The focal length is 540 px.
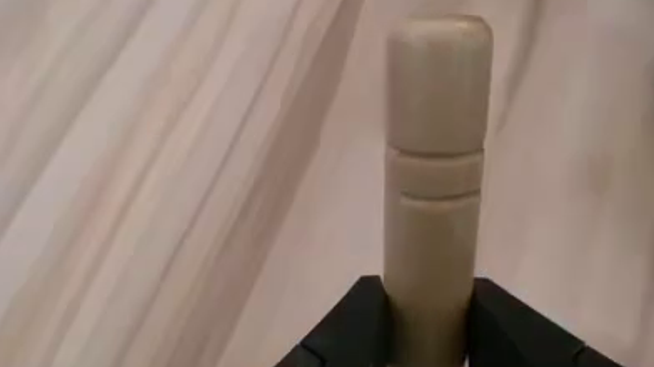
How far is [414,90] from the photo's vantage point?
8.0 cm

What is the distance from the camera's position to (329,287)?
1.083 ft

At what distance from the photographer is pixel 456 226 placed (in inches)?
3.41

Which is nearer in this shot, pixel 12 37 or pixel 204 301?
pixel 204 301

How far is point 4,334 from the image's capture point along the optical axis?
0.305 m

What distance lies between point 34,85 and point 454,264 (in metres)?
0.346

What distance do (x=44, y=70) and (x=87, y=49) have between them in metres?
0.030

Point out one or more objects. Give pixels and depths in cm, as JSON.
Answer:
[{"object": "light wooden handle", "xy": [436, 159], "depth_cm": 8.3}]

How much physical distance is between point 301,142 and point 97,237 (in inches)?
5.34

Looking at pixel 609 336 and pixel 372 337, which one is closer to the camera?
pixel 372 337

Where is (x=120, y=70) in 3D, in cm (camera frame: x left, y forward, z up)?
(13.2, 36.8, 7.2)

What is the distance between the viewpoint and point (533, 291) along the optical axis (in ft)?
1.119

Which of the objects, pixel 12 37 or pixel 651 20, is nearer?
pixel 12 37

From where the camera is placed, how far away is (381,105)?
0.378 metres

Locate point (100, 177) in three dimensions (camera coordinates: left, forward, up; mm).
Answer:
(136, 342, 3)

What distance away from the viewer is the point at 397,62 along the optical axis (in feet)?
0.265

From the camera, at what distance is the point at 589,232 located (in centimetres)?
36.0

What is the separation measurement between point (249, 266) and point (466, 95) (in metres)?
0.267
